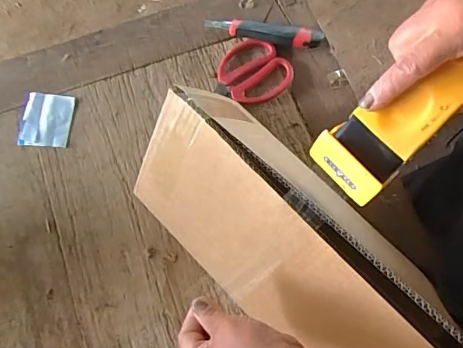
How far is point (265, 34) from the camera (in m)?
0.647
